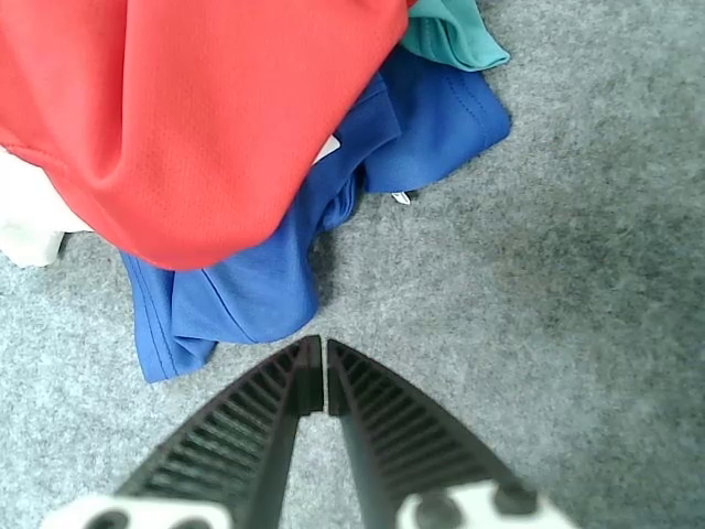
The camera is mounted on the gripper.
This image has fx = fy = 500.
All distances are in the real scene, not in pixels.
distance between point (393, 93) and point (285, 194): 106 mm
distance between point (147, 207) and point (2, 460): 242 mm
distance between point (197, 151) and point (335, 41): 47 mm
point (52, 230) z distance from camera: 270 mm
